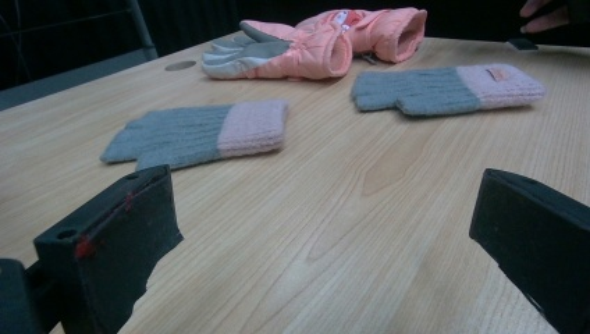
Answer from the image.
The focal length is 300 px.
Input: Identify whichever of the spot at column 316, row 216 and the spot at column 217, row 110 lies farther from the camera.
1. the spot at column 316, row 216 2. the spot at column 217, row 110
Output: 2.
Input: How far is the spot at column 176, row 277 from where the picture was taken?
1. 9.7 centimeters 2. 15.6 centimeters
Output: 2.
Input: Give an estimate of the distance between the spot at column 316, row 216 and the spot at column 217, row 110.
1. 11.6 centimeters 2. 16.5 centimeters 3. 33.0 centimeters 4. 23.3 centimeters
Output: 2.
Input: Okay, the spot at column 504, row 224 versus the spot at column 134, row 128: which one's closer to the camera?
1. the spot at column 504, row 224 2. the spot at column 134, row 128
Output: 1.
